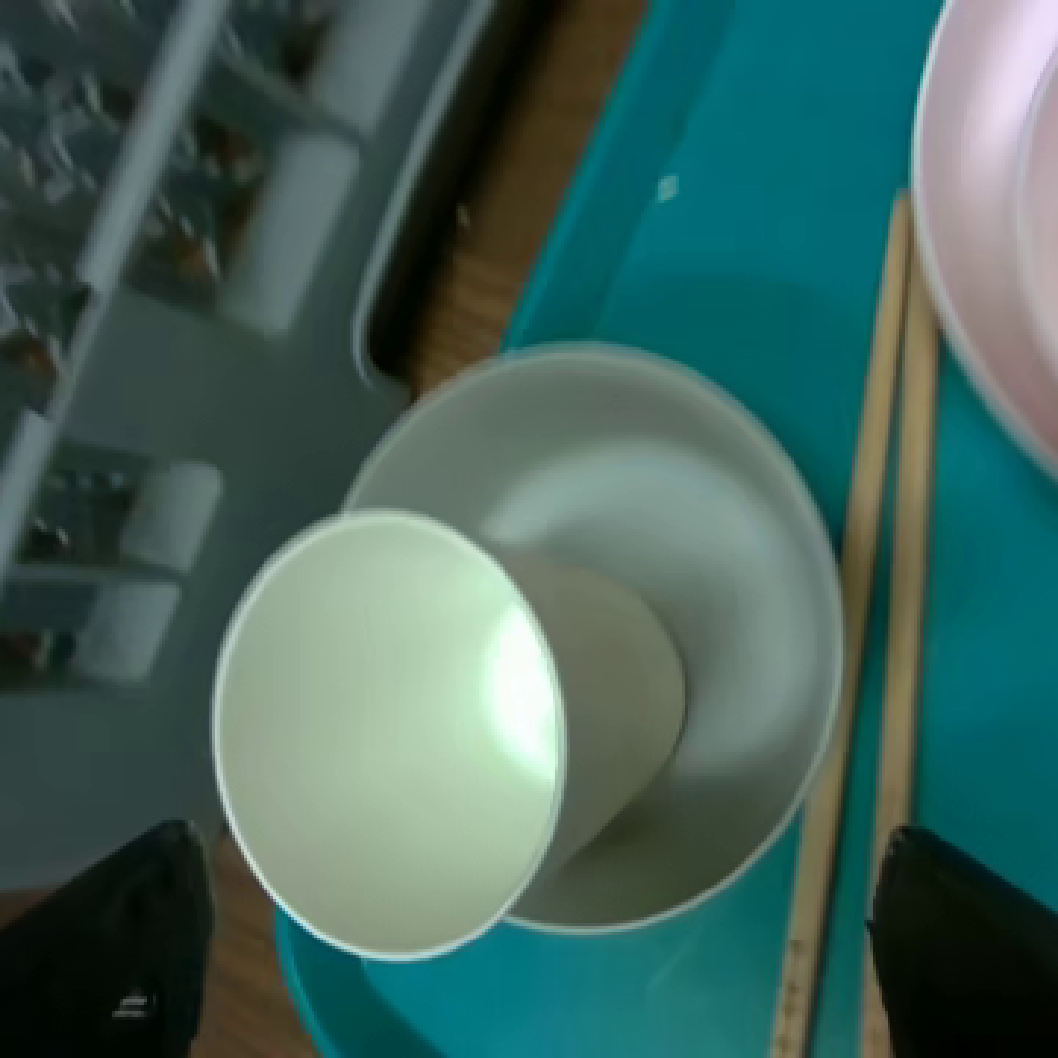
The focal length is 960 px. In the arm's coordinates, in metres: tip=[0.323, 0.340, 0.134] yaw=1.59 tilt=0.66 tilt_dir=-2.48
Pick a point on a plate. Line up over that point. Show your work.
Plate: at (577, 454)
Where the gripper would land: (779, 731)
Gap right in the image ≈ -0.051 m
Gap up in the image ≈ 0.064 m
Image right, in the arm's axes = (cos(yaw), sin(yaw)) = (cos(1.59), sin(1.59)) = (-0.019, 1.000)
Image up, in the arm's axes = (-sin(yaw), cos(yaw)) = (-1.000, -0.019)
Move = gap right × image right + gap up × image up = -0.051 × (-0.019, 1.000) + 0.064 × (-1.000, -0.019) = (-0.063, -0.052) m
New position = tip + move = (0.323, 0.340) + (-0.063, -0.052) = (0.260, 0.288) m
Length of the move = √((-0.063)² + (-0.052)²) = 0.082 m
Lined up already (within 0.02 m)? 0.082 ≥ 0.02, so no
